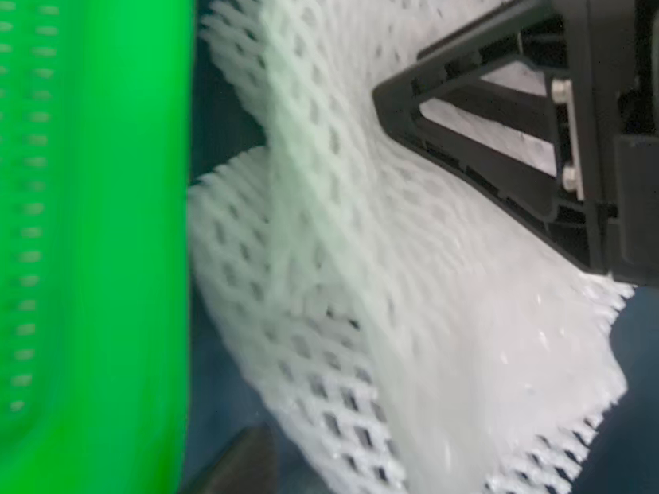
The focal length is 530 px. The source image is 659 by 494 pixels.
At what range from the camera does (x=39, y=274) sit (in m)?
0.20

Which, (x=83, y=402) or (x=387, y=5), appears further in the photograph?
(x=387, y=5)

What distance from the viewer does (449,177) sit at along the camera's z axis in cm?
15.7

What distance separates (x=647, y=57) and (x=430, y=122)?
0.06 metres

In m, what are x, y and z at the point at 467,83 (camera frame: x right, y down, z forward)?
(0.035, -0.040, 0.133)

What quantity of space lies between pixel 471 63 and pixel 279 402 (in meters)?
0.10

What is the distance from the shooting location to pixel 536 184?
0.12m

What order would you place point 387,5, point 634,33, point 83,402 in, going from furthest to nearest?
point 387,5, point 83,402, point 634,33

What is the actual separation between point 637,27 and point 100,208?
99 mm

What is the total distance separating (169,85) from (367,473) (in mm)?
103

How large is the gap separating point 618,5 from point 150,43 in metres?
0.09

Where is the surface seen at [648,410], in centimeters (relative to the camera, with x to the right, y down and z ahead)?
(10.8, 5.4, 17.1)

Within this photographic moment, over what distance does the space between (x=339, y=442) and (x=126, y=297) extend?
0.08 metres

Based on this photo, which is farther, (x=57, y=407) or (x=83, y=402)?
(x=57, y=407)

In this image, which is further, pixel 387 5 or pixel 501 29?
pixel 387 5

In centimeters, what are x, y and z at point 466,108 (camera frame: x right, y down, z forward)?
(3.7, -3.5, 14.0)

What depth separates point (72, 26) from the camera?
197 mm

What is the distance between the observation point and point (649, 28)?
88 millimetres

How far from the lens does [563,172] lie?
111 mm

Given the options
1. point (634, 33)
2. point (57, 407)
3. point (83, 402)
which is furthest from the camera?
point (57, 407)

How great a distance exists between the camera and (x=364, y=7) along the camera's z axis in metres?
0.16

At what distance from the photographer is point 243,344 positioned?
0.17 meters

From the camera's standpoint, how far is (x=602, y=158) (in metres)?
0.10
